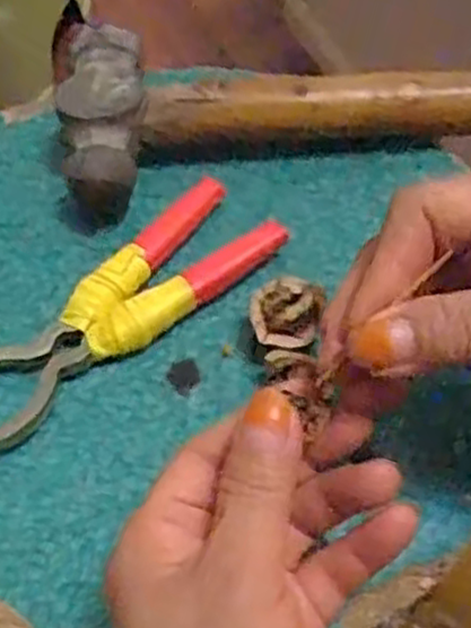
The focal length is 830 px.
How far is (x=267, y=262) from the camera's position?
1.169 ft

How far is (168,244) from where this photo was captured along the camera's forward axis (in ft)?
1.191

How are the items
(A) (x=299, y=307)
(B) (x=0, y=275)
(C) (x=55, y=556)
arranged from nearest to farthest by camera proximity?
(C) (x=55, y=556) → (A) (x=299, y=307) → (B) (x=0, y=275)

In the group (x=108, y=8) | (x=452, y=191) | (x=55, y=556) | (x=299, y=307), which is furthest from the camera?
(x=108, y=8)

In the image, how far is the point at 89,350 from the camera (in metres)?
0.326

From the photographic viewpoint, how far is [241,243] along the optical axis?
352mm

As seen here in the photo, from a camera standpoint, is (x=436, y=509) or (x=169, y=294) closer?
(x=436, y=509)

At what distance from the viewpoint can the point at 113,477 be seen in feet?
1.006

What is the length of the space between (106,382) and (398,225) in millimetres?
134

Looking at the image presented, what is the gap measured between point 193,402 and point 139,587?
110mm

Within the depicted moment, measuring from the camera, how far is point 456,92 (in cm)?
38.0

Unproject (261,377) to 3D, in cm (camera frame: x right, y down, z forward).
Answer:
(1.0, 2.6, 32.8)

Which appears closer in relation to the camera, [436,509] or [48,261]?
[436,509]

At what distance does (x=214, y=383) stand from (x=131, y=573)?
0.373ft

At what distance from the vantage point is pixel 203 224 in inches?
14.46

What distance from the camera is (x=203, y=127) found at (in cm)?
37.9

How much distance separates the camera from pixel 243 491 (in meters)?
0.234

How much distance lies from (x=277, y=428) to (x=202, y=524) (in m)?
0.037

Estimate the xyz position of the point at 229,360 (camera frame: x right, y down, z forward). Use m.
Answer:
(-0.002, 0.019, 0.334)

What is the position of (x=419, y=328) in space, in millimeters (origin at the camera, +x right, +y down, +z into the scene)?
(53, 4, 241)

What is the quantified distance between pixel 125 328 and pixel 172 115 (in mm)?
107

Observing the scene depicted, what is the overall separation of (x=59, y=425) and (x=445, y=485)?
14.7cm

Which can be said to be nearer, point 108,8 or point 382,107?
point 382,107
